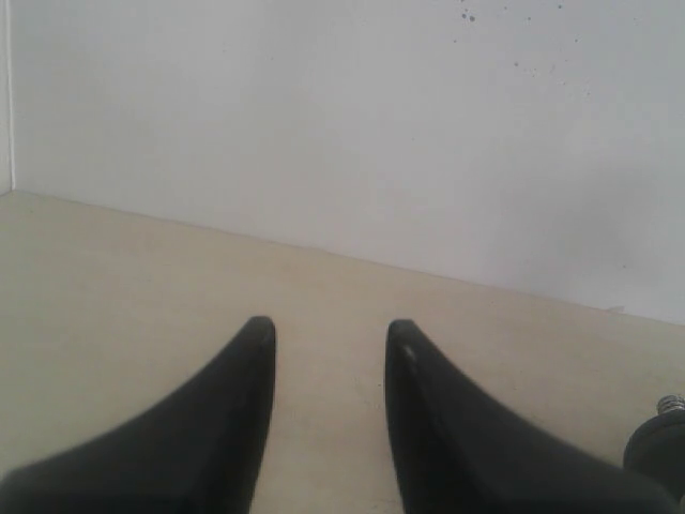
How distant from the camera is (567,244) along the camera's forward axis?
0.693m

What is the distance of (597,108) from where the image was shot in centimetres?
62.9

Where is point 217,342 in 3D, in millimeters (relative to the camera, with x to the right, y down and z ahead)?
(-115, 103, 498)

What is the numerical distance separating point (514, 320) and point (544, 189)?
0.560 feet

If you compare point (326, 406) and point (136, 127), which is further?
point (136, 127)

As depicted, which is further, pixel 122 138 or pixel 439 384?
pixel 122 138

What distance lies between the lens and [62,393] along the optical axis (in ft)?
1.328

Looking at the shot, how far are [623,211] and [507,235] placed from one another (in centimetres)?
14.1

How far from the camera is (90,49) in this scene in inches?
26.07

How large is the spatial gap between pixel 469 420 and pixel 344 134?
61.0cm

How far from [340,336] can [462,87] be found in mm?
332

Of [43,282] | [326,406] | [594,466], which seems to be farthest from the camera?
[43,282]

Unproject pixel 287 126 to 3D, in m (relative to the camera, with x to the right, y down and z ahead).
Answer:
(-0.067, -0.136, 0.673)

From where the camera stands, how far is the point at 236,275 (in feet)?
2.057

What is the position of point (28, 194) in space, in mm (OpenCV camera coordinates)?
(-434, -54, 740)

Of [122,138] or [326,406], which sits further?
[122,138]

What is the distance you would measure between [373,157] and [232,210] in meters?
0.207

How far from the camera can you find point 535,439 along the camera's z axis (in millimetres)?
73

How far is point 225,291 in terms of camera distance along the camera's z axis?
0.586 metres

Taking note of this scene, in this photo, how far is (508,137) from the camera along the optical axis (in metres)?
0.652

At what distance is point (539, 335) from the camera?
0.621m

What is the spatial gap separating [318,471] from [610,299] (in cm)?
51.3

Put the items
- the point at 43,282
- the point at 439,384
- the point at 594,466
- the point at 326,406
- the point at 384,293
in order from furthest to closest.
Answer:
the point at 384,293, the point at 43,282, the point at 326,406, the point at 439,384, the point at 594,466
